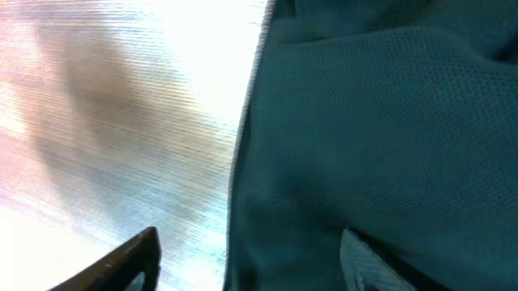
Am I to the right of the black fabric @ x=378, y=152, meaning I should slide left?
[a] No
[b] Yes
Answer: [a]
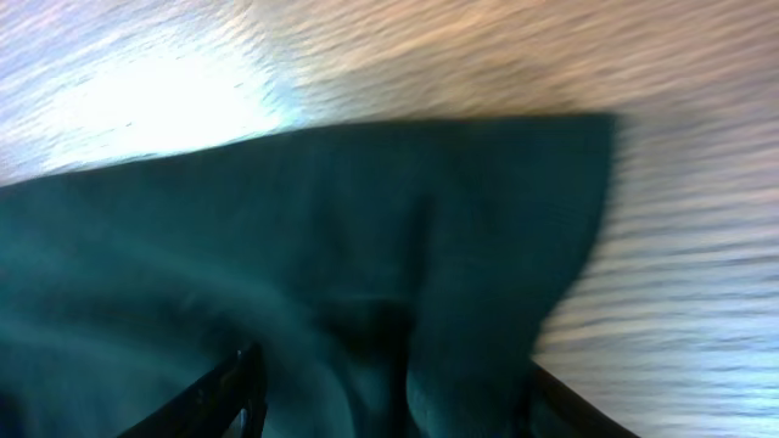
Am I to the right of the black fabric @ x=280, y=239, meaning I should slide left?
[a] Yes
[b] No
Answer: [a]
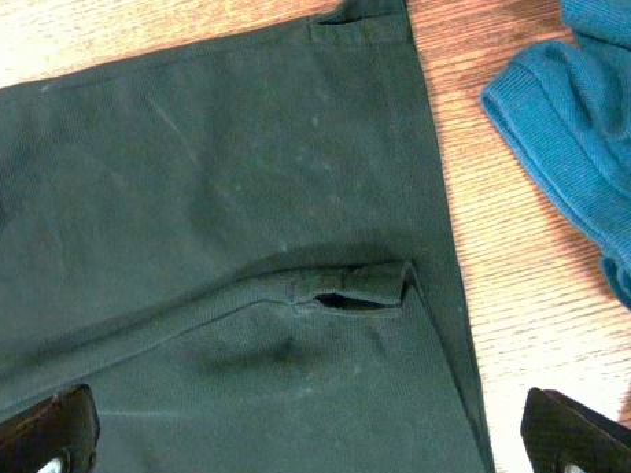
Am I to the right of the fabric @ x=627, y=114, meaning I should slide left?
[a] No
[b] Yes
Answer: [a]
